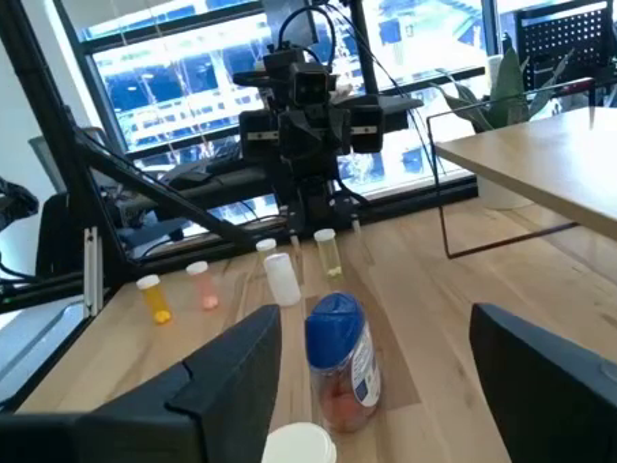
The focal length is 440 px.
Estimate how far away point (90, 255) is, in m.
0.702
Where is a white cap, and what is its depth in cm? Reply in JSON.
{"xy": [300, 456], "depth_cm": 23.5}
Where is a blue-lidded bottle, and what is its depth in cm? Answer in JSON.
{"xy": [339, 347], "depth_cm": 30.7}
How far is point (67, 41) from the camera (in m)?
3.355
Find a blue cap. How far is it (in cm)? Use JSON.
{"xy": [337, 319], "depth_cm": 31.3}
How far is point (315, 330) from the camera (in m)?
0.312
